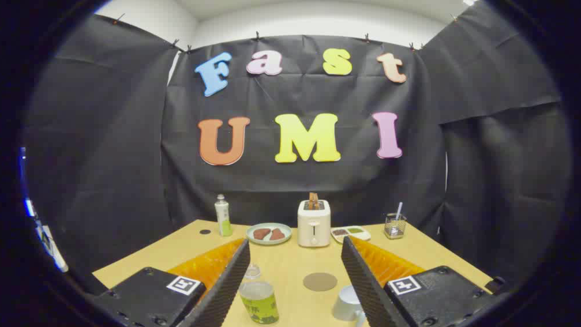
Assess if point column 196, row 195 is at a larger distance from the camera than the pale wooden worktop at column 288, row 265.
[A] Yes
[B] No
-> [A]
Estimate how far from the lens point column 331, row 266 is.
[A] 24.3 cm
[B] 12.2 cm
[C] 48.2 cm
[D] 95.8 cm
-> [C]
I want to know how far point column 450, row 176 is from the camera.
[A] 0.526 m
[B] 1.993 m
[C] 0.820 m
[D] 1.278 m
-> [C]
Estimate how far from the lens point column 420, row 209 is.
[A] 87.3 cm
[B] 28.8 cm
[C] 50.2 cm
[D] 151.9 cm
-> [A]
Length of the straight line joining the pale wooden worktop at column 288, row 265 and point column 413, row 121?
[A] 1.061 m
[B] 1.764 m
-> [A]
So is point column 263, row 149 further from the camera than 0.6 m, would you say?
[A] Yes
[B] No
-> [A]
